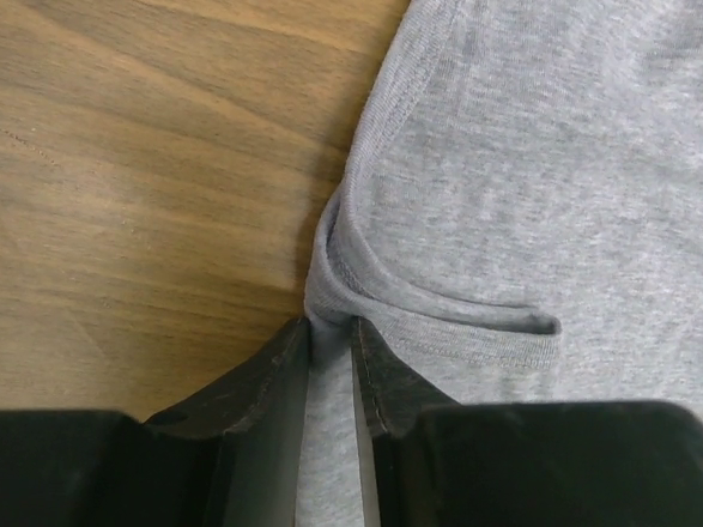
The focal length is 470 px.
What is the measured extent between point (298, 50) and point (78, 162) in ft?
0.222

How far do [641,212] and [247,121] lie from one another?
15.1cm

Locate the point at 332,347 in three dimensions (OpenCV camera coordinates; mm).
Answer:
(-6, 27, 151)

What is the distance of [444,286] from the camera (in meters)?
0.161

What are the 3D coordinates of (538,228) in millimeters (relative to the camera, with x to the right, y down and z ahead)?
(66, -12, 166)

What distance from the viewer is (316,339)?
0.149 meters

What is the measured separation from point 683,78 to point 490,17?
3.29 inches

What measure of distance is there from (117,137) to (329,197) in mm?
61

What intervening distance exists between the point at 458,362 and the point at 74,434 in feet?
0.480

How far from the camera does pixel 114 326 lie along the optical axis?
0.436 ft

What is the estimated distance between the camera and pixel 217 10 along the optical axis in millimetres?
127

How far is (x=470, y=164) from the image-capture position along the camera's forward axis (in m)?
0.152

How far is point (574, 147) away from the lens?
0.522 ft

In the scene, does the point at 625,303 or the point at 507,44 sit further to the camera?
the point at 625,303

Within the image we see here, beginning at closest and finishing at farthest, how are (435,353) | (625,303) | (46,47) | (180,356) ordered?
(46,47) < (180,356) < (435,353) < (625,303)

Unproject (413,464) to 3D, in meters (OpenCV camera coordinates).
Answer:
(0.005, 0.015, 0.036)

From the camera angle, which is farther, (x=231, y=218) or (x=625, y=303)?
(x=625, y=303)

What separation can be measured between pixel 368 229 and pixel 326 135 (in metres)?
0.031

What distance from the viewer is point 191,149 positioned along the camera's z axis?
0.430 ft

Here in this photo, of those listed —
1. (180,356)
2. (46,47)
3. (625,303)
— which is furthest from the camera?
(625,303)

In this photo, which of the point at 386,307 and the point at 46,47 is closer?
the point at 46,47

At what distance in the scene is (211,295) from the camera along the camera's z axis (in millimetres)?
140

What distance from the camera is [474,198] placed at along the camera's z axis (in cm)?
15.5
